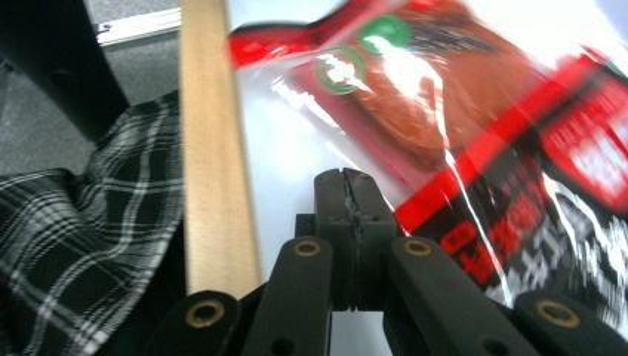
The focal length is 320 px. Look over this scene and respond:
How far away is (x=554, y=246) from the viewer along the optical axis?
0.11m

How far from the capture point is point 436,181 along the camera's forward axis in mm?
121

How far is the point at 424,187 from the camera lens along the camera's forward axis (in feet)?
0.40

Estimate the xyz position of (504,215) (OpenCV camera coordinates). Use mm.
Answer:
(68, 14, 114)

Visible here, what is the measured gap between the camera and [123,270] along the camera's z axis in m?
0.19

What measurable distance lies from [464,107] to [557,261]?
0.211 ft

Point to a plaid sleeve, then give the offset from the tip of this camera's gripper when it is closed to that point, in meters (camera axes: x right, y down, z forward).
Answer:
(73, 223), offset (-0.161, 0.022, 0.090)

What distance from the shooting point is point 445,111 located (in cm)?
13.0

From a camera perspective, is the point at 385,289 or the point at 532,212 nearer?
the point at 385,289

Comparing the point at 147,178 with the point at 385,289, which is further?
the point at 147,178

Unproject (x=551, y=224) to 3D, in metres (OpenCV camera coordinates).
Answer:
(0.083, 0.016, 0.111)

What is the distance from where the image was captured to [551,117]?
12.5 centimetres

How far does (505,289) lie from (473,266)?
0.045 ft

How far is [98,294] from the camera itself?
6.80 inches

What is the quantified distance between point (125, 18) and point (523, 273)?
131.7 centimetres

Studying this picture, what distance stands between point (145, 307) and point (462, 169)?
178 mm

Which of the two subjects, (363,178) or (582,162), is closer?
(363,178)

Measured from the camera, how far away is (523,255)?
10.8 centimetres
